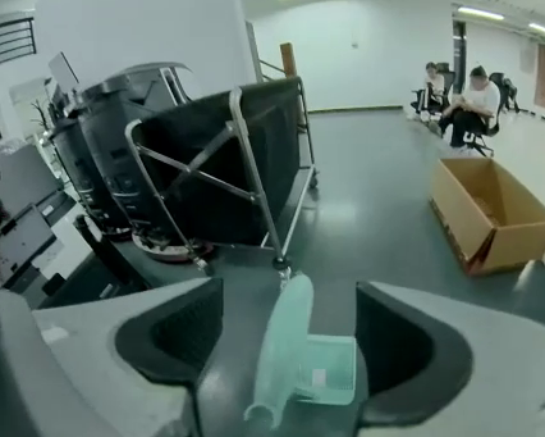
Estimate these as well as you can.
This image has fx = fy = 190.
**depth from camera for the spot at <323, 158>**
181 centimeters

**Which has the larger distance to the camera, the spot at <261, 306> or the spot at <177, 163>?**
the spot at <261, 306>

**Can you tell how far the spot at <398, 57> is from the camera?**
223 centimeters

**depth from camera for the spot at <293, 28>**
250 centimeters

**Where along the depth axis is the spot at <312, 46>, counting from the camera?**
263 centimeters

